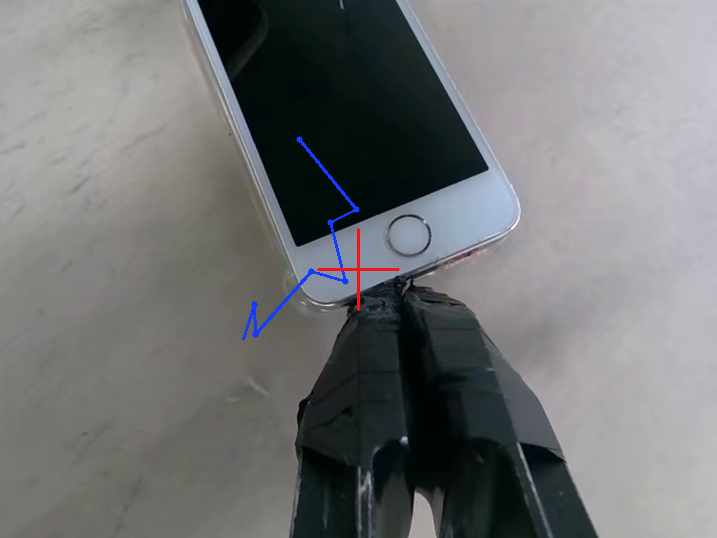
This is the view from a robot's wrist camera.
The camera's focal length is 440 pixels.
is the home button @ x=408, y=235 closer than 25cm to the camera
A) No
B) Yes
B
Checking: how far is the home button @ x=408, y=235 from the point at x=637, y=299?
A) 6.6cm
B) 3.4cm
A
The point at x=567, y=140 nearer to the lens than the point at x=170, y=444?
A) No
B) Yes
A
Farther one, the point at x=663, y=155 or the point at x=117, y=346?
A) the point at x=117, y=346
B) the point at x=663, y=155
B
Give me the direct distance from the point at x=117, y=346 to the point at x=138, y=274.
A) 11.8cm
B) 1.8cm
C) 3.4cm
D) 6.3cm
B
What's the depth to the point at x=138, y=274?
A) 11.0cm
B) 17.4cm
A
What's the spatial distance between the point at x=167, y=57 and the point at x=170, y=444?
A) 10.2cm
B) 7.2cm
A
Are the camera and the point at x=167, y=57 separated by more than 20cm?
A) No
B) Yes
A
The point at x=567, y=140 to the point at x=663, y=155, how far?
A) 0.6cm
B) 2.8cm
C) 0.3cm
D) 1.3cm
B
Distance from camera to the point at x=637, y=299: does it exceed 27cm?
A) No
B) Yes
A
